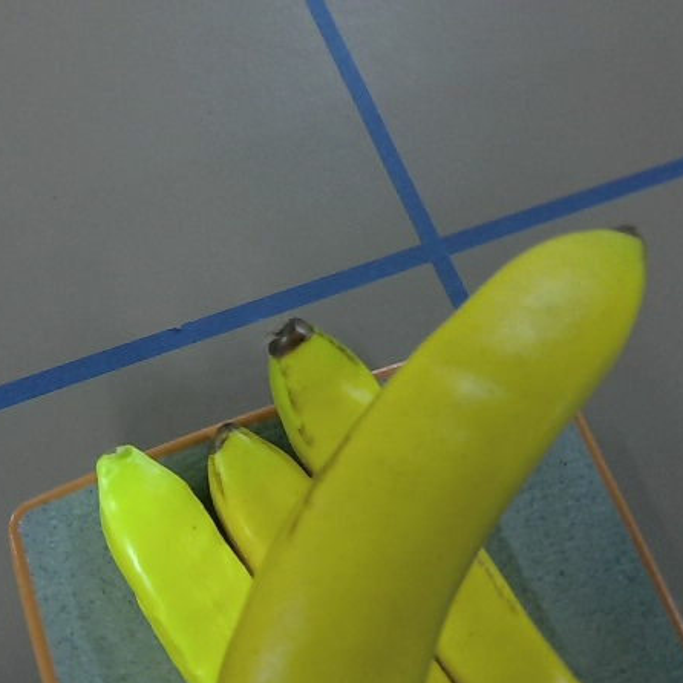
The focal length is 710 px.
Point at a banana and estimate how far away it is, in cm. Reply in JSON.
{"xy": [333, 643], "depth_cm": 11.1}
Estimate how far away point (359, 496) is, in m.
0.120
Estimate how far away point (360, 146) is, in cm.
36.1
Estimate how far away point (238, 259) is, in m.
0.335
